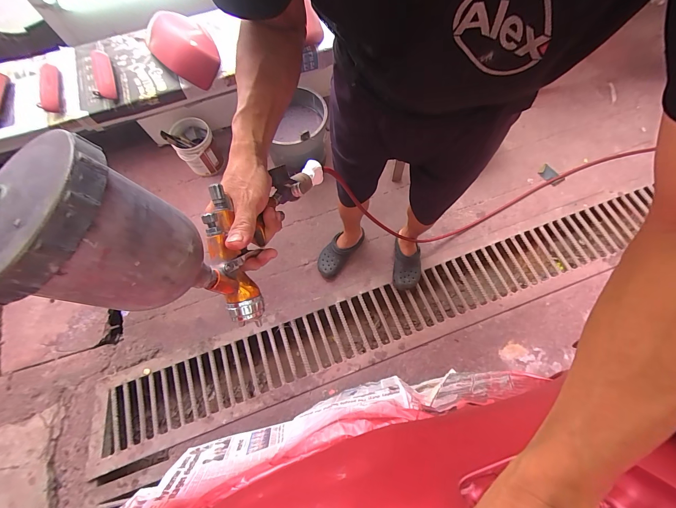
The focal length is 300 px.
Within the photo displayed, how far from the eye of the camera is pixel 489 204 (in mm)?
1387

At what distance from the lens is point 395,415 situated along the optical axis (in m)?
0.633

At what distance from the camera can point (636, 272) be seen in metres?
0.221

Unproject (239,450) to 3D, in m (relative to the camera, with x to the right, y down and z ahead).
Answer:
(-0.243, 0.483, 0.738)

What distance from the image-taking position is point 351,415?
0.668 metres

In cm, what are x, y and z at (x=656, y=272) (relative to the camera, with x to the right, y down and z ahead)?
(22.1, 1.3, 20.7)

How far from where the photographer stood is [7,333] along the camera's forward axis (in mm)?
1352

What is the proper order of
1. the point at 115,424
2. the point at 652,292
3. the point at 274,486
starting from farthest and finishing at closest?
the point at 115,424
the point at 274,486
the point at 652,292

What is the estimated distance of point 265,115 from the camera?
399 millimetres

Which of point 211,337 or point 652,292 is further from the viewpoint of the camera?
point 211,337

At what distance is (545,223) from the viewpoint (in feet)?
4.392

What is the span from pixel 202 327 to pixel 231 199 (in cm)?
107.2

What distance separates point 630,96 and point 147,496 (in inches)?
98.83

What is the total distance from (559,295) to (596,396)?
4.159 ft

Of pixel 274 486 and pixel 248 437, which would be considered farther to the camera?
pixel 248 437

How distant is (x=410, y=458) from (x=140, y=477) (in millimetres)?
1131

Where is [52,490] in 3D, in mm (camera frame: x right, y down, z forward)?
(-1017, 842, 1067)

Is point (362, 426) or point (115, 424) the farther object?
point (115, 424)

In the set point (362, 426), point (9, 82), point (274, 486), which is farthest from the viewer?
point (9, 82)

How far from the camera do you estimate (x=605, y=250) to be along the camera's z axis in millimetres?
1299

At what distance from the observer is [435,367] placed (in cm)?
116.5

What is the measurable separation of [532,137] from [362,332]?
50.95 inches

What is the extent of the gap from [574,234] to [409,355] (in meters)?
0.932
